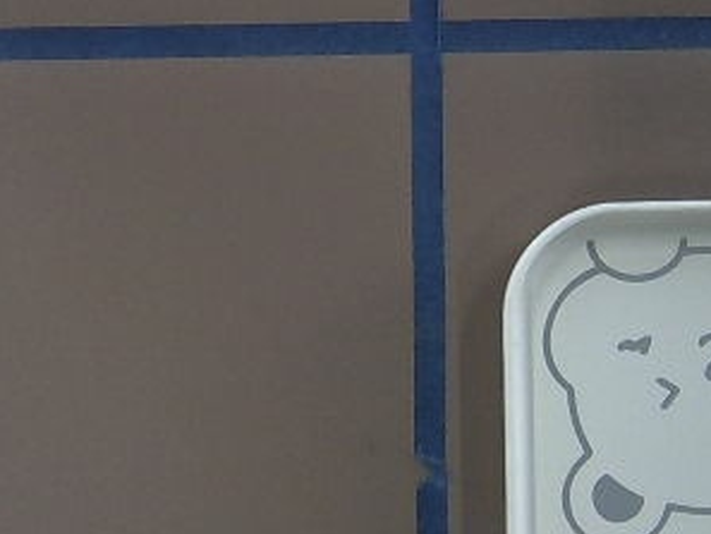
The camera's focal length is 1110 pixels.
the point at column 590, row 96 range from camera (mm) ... 353
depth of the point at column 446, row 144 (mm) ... 349
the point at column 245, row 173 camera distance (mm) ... 343
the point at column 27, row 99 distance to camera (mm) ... 336
